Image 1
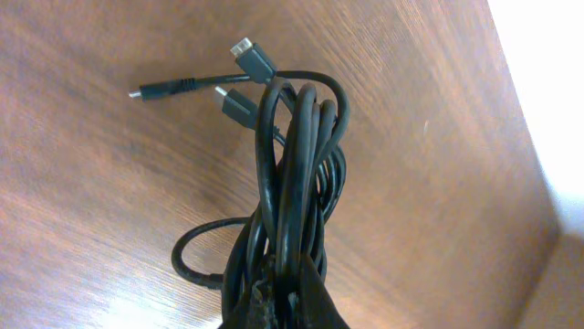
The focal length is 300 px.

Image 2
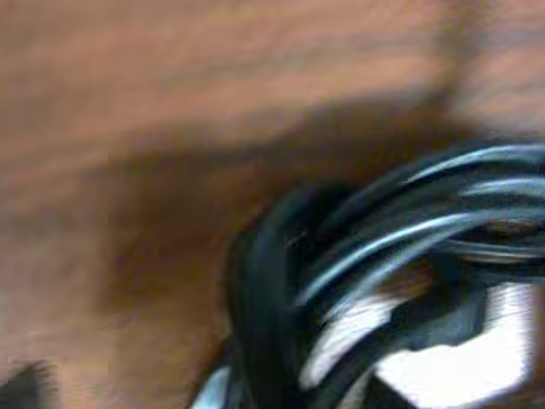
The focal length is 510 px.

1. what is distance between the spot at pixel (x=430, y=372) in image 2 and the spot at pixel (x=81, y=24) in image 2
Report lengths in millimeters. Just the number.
121
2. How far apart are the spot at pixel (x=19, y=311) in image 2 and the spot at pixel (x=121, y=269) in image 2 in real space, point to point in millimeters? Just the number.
25
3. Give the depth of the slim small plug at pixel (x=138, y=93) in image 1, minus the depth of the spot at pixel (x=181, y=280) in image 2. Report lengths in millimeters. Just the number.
88
